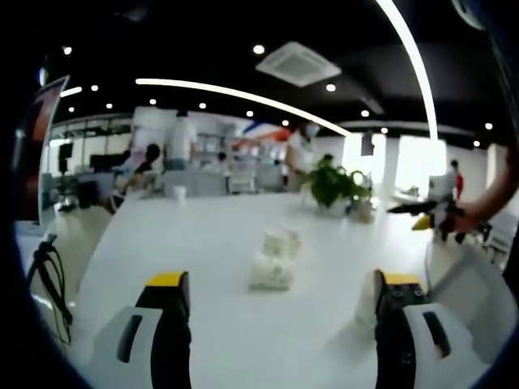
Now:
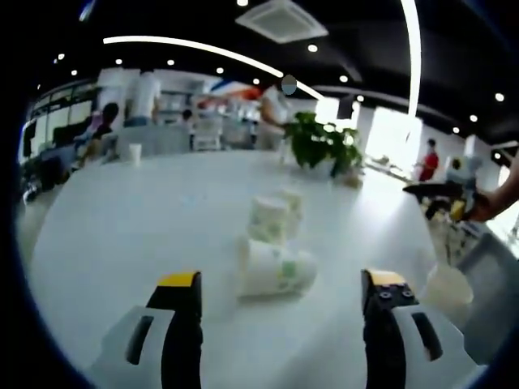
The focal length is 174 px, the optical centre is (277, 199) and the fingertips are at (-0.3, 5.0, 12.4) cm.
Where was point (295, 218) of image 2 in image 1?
[296, 245]
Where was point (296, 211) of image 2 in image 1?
[296, 240]
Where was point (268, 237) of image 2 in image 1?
[273, 260]
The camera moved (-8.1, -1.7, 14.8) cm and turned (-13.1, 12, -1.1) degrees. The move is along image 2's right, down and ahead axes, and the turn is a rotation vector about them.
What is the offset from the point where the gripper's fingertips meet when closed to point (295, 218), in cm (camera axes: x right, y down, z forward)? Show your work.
In image 1: (296, 245)
Lens distortion: small
With the camera's turn undone = (296, 245) rotated by (13.1, -12, 1.1) degrees = (259, 204)
Disparity in x = 259 − 295 = -36 px
Pixels from centre = 259 − 277 = -18 px
Depth = (focal length × move right − pixels from centre × move ahead) ÷ disparity = (174 × (-8.1) − (-18) × 14.8) ÷ (-36) = (-1409.4 − (-266.4)) ÷ (-36) = -1143 ÷ (-36) = 31.8 cm
Right of the camera = (x − centre x) × depth ÷ focal length = (295 − 277) × 31.8 ÷ 174 = 3.3 cm
Down from the camera = (y − centre y) × depth ÷ focal length = (218 − 199) × 31.8 ÷ 174 = 3.5 cm
Offset = (right, down, depth) − fingertips = (3.3, 3.5, 31.8) − (-0.3, 5.0, 12.4) = (3.6, -1.5, 19.4) cm
Is that point where the fingertips would close? no
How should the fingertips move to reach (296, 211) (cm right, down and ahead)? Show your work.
In image 1: (296, 240)
Lens distortion: small
With the camera's turn undone = (296, 240) rotated by (13.1, -12, 1.1) degrees = (259, 199)
Disparity in x = 259 − 296 = -37 px
Pixels from centre = 259 − 277 = -18 px
Depth = (focal length × move right − pixels from centre × move ahead) ÷ disparity = (174 × (-8.1) − (-18) × 14.8) ÷ (-37) = (-1409.4 − (-266.4)) ÷ (-37) = -1143 ÷ (-37) = 30.9 cm
Right of the camera ≈ 3.3 cm
Down from the camera ≈ 2.3 cm
Offset = (right, down, depth) − fingertips = (3.3, 2.3, 30.9) − (-0.3, 5.0, 12.4) = (3.6, -2.7, 18.5) cm
Is that point where the fingertips would close? no
